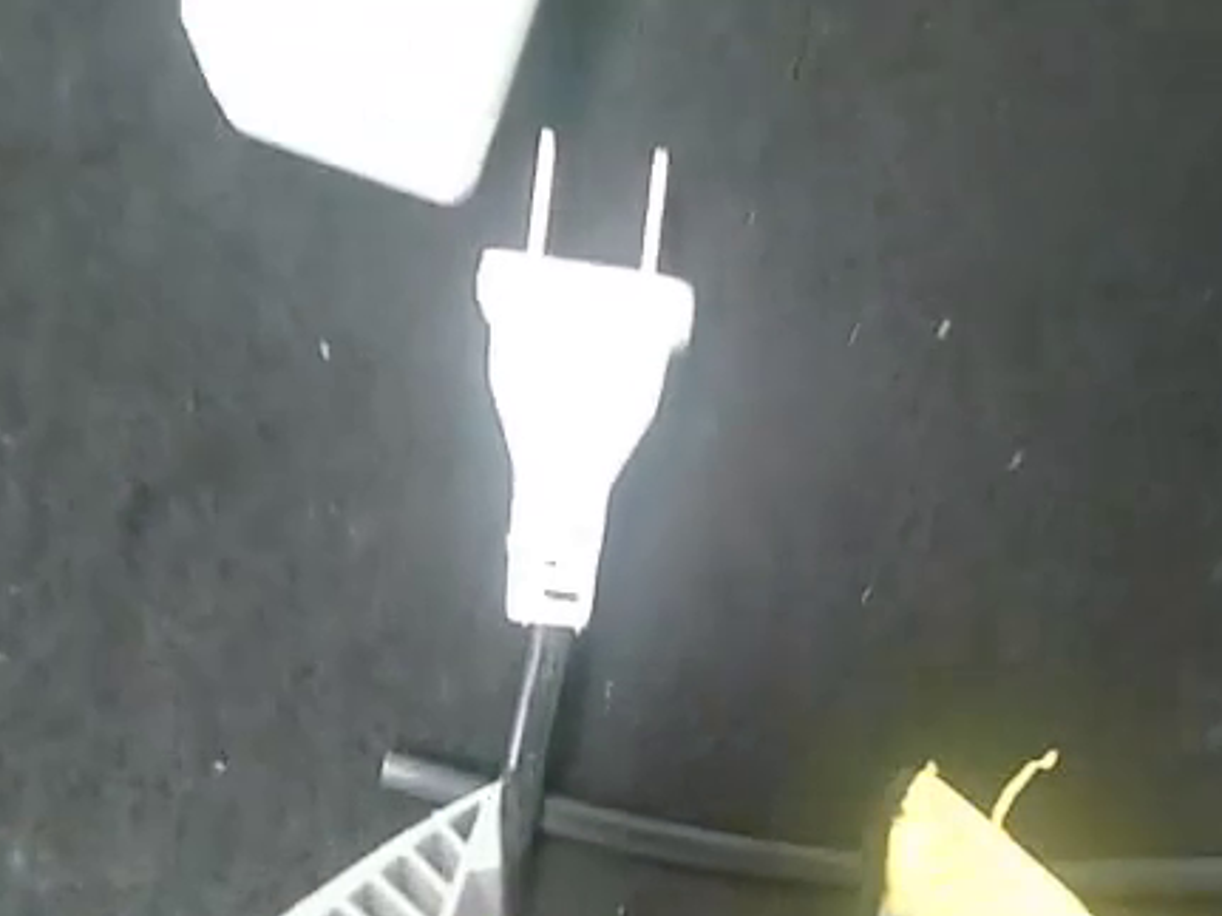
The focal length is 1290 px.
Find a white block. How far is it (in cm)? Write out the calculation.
Position in the image: (372, 69)
Opposite edges: (214, 95), (506, 95)
Size in the image = 506 - 214 = 292 px
Physical size: about 3.2 cm
Depth = focal length * physical size / size in the image = 1290 * 3.2 / 292 = 14.1 cm
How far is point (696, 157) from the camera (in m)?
0.16
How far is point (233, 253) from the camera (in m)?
0.15
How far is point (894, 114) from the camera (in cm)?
16.1
